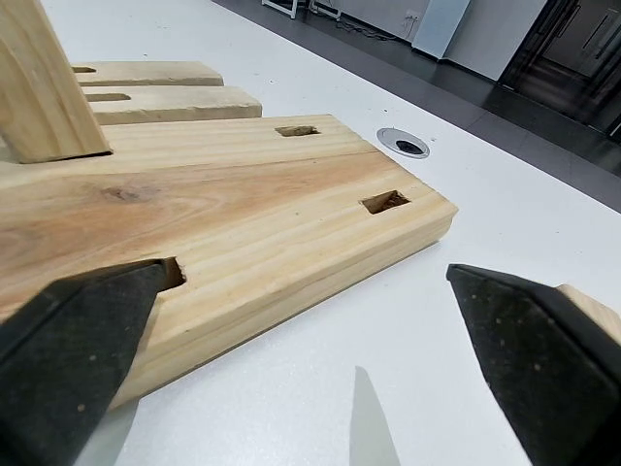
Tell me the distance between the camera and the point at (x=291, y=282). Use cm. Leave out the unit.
12.2
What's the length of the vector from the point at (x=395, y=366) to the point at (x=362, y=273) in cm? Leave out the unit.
4.8
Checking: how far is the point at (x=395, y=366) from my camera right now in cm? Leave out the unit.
13.3
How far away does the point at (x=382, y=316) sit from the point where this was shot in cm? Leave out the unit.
14.9
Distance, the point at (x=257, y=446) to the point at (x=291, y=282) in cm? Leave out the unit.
5.9
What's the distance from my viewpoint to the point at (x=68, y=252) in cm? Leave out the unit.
10.7
